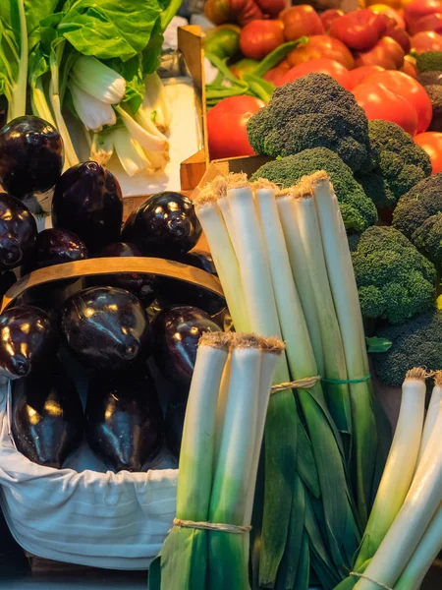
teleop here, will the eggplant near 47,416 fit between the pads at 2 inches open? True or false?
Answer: False
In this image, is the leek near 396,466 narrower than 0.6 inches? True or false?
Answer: False
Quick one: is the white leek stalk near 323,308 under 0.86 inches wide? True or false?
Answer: False
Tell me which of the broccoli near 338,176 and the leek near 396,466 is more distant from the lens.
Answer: The broccoli
